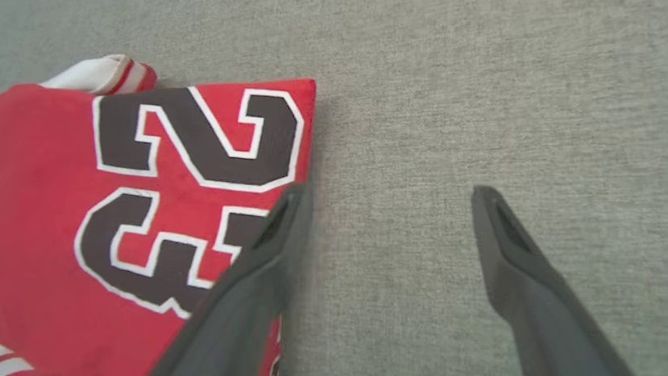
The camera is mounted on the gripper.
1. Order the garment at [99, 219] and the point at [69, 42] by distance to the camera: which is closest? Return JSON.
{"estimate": "garment at [99, 219]"}
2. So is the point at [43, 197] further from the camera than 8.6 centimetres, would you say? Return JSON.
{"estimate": true}
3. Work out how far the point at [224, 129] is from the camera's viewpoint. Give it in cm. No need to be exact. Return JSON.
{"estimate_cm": 16}
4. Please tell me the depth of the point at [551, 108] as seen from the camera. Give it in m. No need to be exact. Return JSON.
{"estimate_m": 0.13}
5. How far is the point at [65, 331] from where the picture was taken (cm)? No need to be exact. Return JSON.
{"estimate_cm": 18}
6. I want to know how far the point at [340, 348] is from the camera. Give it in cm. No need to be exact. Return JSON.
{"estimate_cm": 16}
